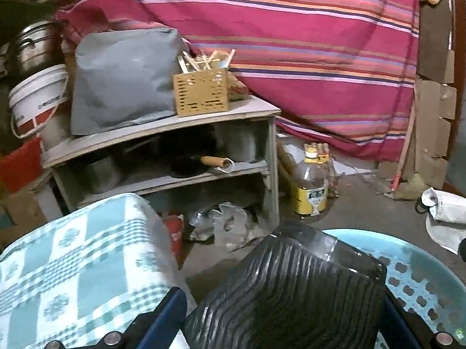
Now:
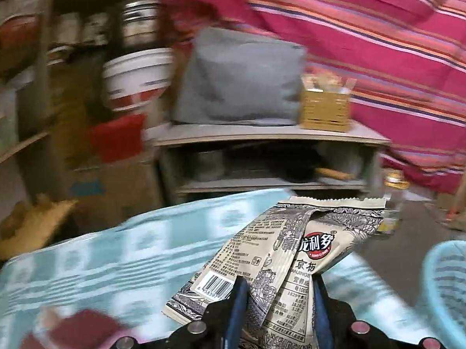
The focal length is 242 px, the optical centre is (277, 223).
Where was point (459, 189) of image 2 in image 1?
[402, 155]
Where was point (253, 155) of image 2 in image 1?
[152, 154]
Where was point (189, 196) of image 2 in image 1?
hidden
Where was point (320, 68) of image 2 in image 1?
[213, 48]
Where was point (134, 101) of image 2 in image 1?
[35, 124]
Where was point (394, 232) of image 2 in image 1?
[323, 213]
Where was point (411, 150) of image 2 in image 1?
[334, 119]
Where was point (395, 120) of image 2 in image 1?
[309, 88]
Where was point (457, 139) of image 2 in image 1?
[391, 101]
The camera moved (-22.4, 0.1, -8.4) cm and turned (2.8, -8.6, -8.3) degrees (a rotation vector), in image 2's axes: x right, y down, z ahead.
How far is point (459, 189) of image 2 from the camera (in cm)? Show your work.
Match in image 1: (402, 155)
Lens distortion: too large to triangulate
Estimated depth ≈ 123.5 cm
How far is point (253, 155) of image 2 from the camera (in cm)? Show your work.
Match in image 1: (152, 154)
Lens distortion: too large to triangulate
Estimated depth ≈ 101.7 cm
